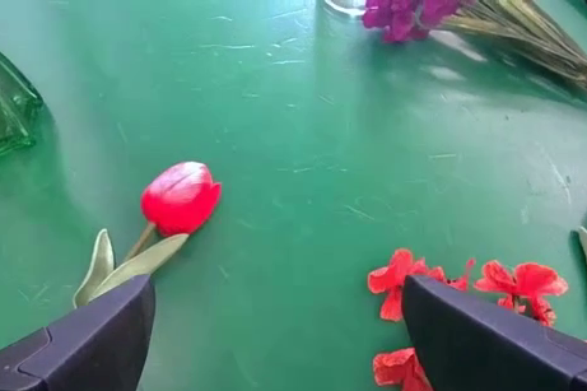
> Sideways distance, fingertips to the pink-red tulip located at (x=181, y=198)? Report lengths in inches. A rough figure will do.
2 inches left
